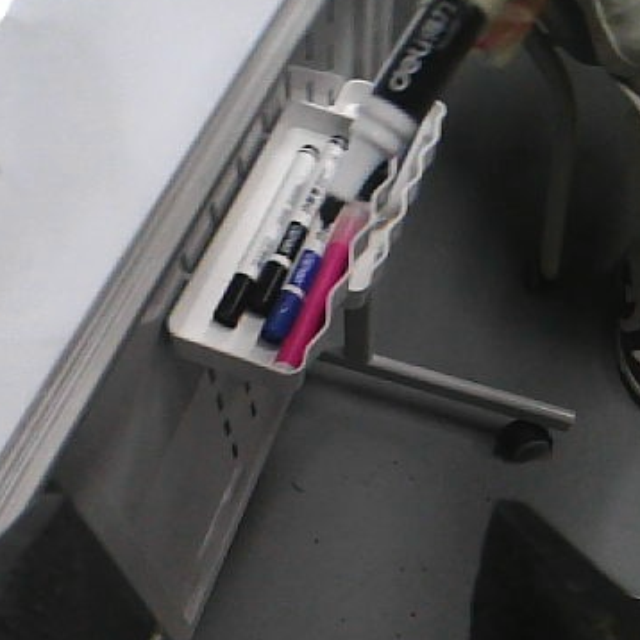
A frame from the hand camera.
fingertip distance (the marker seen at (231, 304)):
410 mm
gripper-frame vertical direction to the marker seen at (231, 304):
down
